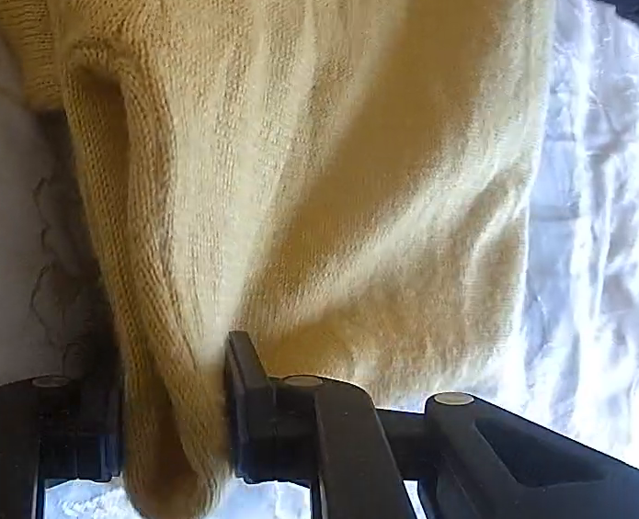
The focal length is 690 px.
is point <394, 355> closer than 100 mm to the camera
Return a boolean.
false
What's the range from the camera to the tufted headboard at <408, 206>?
I can't find the tufted headboard in this picture.
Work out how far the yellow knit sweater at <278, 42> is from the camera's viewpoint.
~127 mm
